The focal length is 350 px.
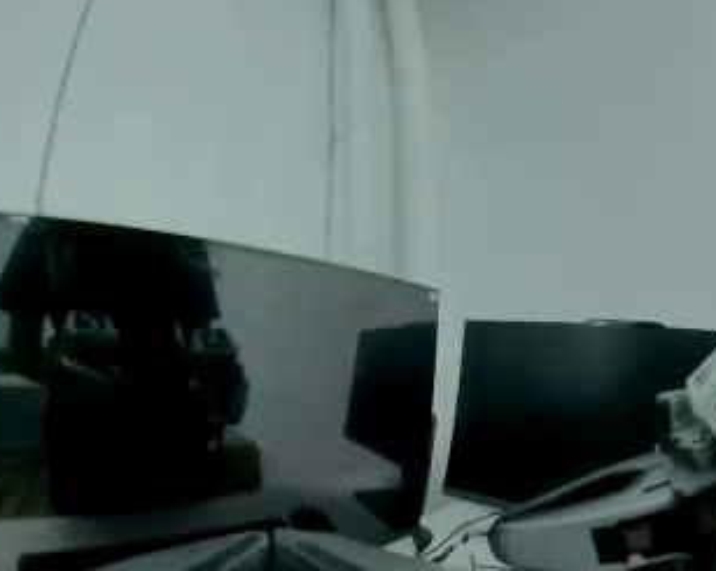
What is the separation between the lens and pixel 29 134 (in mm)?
359

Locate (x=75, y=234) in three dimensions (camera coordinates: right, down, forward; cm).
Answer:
(-16.5, -4.0, 17.1)

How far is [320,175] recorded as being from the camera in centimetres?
74.9

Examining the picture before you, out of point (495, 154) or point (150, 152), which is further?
point (495, 154)

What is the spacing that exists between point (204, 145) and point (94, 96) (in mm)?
196

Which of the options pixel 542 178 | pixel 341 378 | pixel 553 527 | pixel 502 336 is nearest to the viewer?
pixel 553 527

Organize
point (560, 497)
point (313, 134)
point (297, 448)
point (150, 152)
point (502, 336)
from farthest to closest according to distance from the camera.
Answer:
point (313, 134), point (502, 336), point (150, 152), point (297, 448), point (560, 497)

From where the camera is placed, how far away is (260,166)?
643 millimetres

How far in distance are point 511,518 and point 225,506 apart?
0.788 ft

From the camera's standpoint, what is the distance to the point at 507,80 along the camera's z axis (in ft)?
3.125

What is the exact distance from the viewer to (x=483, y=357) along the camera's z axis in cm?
63.3

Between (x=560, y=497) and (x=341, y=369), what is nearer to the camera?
(x=560, y=497)

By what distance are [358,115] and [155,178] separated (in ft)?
1.530

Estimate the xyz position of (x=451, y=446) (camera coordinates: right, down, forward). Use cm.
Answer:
(18.3, 28.7, 61.3)

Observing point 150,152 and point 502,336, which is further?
point 502,336

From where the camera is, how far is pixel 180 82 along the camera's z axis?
54.9 centimetres

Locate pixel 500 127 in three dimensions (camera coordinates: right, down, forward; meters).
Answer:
(0.387, -0.428, 0.951)

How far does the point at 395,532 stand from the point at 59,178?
70.4 centimetres

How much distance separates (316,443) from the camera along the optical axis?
1.130 ft

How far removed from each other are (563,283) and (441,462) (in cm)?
52.2

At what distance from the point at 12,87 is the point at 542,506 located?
748mm

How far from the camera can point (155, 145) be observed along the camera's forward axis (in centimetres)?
50.2

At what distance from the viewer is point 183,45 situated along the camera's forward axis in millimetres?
562
